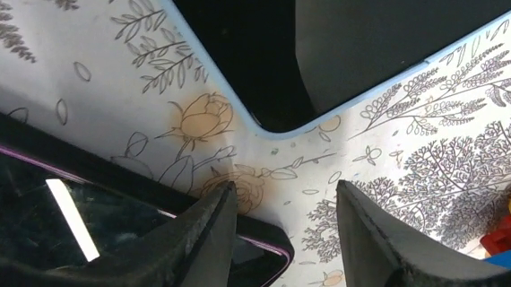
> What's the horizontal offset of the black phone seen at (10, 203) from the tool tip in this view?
left 85 millimeters
